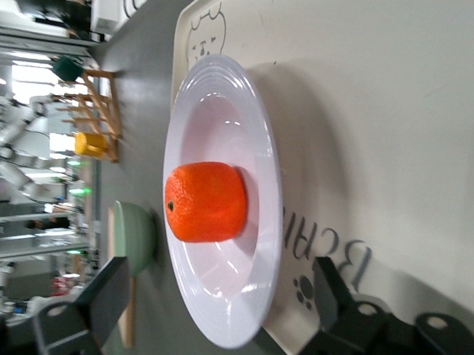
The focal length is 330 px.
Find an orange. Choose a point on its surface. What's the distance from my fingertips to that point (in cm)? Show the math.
Where the fingertips would meet: pixel (215, 272), depth ≈ 16.4 cm
Orange: pixel (206, 202), depth ≈ 23.3 cm
Ahead = object depth - fingertip depth = 23.3 - 16.4 = 6.9 cm
Right of the fingertips ≈ -1.0 cm
Down from the fingertips ≈ -2.6 cm
Straight-line distance = √(ahead² + right² + down²) = √(6.9² + (-1.0)² + (-2.6)²) = 7.4 cm
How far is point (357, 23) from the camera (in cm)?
16.4
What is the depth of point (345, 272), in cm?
16.8
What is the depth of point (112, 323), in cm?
13.3
